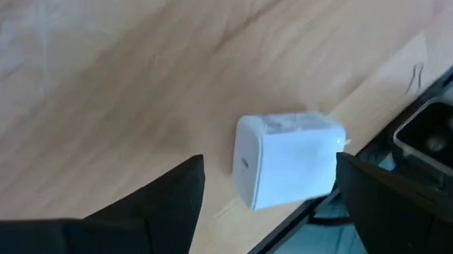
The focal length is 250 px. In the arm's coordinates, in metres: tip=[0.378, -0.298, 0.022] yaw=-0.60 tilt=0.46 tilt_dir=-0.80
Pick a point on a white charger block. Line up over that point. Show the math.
White charger block: pixel (288, 144)
Going straight down, the gripper lands at: (268, 160)
Error right in the picture ≈ 0.005 m
Error up in the picture ≈ 0.010 m
Picture right, in the arm's axes = (cos(yaw), sin(yaw)) = (cos(-0.60), sin(-0.60)) = (0.825, -0.565)
Picture up, in the arm's axes = (-sin(yaw), cos(yaw)) = (0.565, 0.825)
Move = error right · picture right + error up · picture up = 0.005 · (0.825, -0.565) + 0.010 · (0.565, 0.825) = (0.010, 0.005) m
Goal = tip + move = (0.378, -0.298) + (0.010, 0.005) = (0.388, -0.293) m
Distance to move = √(0.010² + 0.005²) = 0.011 m
Already lined up (within 0.02 m)? 0.011 < 0.02, so yes
